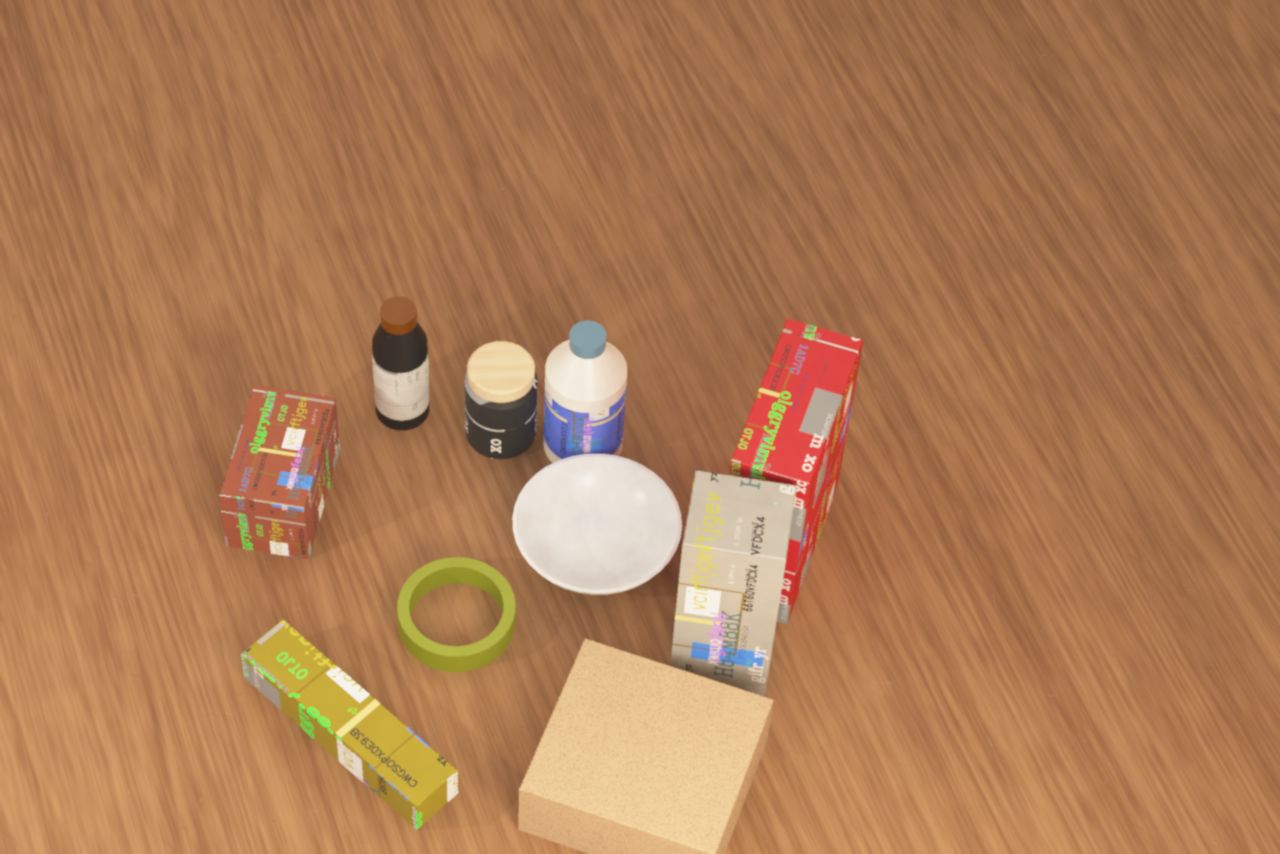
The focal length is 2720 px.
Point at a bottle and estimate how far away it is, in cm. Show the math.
Pixel: (584, 395)
Edge pixels: (545, 391), (625, 393)
Size in pixels = √((625 − 545)² + (393 − 391)²) = 80 px
True size ≈ 6.6 cm
Distance from the camera = focal length × true size / size in pixels = 2720 × 6.6 / 80 = 224.4 cm
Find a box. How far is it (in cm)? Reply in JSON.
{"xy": [801, 435], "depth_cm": 208.5}
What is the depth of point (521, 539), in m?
2.222
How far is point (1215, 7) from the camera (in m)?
2.670
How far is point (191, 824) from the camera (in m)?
2.086
